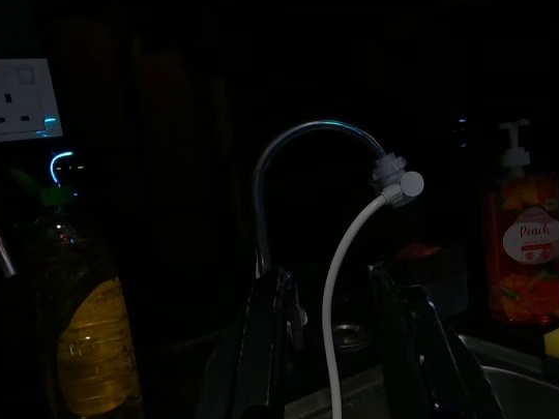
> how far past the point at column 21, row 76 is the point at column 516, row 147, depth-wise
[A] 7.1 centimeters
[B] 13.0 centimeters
[B]
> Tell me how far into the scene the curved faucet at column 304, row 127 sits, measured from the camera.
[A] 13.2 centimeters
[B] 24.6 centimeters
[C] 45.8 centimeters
[C]
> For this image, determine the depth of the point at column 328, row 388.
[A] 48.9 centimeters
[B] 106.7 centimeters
[A]
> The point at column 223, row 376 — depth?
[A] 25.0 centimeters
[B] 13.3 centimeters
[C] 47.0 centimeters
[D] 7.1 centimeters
[D]
